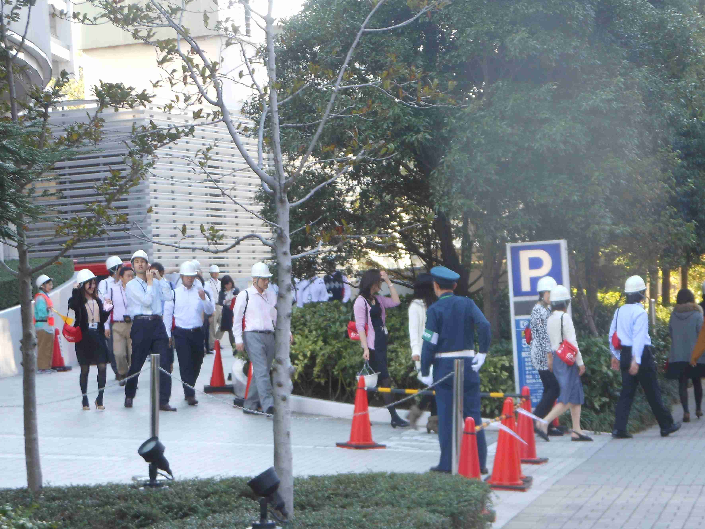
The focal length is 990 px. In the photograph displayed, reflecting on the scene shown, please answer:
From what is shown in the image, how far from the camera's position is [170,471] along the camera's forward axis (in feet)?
24.0

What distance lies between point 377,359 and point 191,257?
1463 cm

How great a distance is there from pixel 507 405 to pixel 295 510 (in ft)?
8.93

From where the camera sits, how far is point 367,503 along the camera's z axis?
645 cm

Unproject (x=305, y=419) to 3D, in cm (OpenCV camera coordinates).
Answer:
(-62, 205, 1312)

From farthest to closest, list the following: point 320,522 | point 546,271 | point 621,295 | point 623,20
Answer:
point 621,295, point 623,20, point 546,271, point 320,522

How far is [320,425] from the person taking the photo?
1262 cm

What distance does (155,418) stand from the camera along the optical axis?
8.23 meters

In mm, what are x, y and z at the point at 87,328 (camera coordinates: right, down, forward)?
(-3577, 869, 13454)

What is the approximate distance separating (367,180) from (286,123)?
7522 mm

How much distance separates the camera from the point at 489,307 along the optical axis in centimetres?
1628

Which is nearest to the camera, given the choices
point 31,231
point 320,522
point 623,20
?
point 320,522

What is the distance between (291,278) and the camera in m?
7.22

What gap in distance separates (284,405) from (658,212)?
10.8m

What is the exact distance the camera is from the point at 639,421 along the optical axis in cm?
1291

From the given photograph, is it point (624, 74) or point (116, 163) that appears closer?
point (116, 163)

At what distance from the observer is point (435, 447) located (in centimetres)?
1093

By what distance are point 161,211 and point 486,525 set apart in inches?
700

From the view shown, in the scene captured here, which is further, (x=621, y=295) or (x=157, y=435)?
(x=621, y=295)

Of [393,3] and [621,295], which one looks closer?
[393,3]

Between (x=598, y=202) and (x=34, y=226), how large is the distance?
9.02 m

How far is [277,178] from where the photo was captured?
6189 mm

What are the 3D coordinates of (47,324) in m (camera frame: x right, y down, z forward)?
(-5.21, 1.02, 17.01)
